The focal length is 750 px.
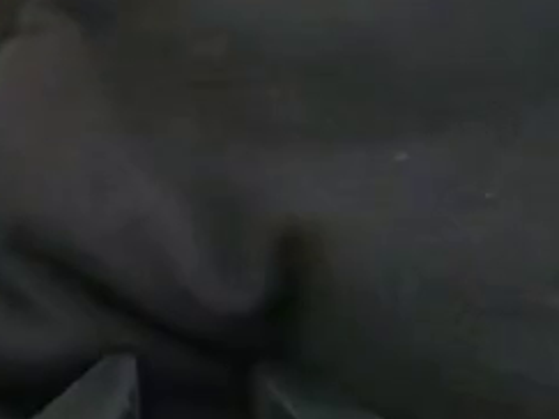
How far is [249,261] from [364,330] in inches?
0.73

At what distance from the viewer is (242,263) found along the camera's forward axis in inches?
4.26

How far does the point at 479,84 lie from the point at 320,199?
0.031 metres

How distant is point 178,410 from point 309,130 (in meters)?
0.048

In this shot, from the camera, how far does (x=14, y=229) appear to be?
0.361ft

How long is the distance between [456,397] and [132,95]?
0.229 ft

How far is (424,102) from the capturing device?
12.0 cm

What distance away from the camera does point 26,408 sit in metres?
0.104

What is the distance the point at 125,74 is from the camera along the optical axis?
0.424 feet

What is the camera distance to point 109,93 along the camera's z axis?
0.420 feet

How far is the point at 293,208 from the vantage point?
11.1 centimetres

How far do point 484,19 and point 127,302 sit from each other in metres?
0.069

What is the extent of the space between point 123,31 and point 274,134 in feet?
0.117

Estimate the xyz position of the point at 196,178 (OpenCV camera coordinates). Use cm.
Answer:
(-1.3, -0.5, 11.6)

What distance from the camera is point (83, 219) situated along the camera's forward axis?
110 millimetres

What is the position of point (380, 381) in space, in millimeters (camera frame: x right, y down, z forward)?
(13, 23, 102)

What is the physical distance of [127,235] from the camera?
109 mm

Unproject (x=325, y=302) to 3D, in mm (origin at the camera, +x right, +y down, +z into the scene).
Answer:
(6, 13, 105)
